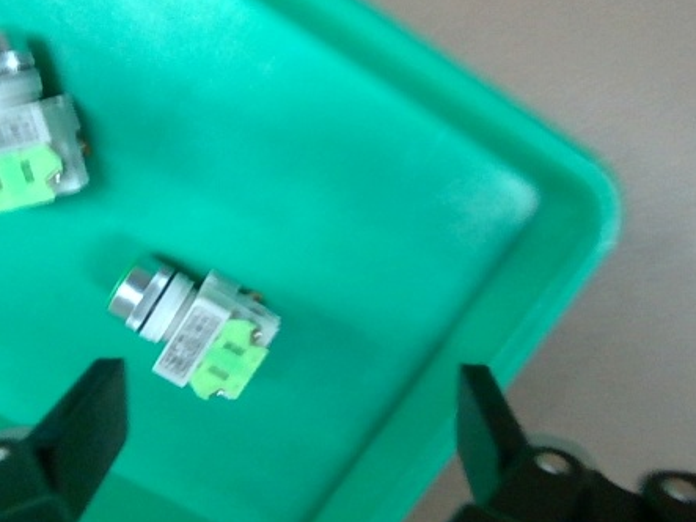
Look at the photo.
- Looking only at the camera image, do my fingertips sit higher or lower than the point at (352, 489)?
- higher
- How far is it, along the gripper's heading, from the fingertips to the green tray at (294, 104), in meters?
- 0.085 meters
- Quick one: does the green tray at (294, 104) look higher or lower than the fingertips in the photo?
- higher
